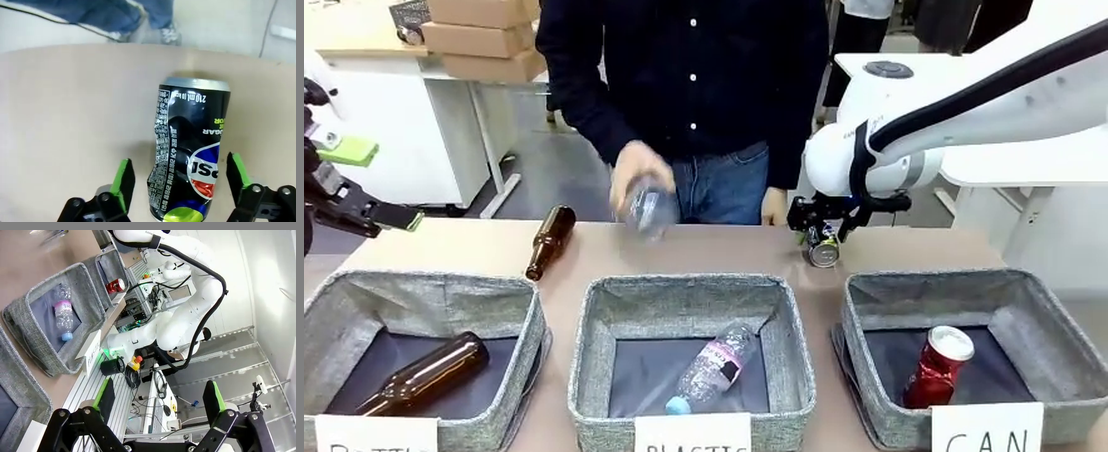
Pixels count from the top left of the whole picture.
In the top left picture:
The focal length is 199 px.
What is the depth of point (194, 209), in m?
0.138
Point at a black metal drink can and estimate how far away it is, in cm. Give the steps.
Location: (190, 158)
Edges: (155, 148), (218, 156)
Span in the image = sqrt((218 - 155)^2 + (156 - 148)^2) = 64 px
True span: about 4.5 cm
Distance = focal length * true span / span in the image = 199 * 4.5 / 64 = 14.0 cm
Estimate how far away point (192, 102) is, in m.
0.124
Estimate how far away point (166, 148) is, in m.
0.137
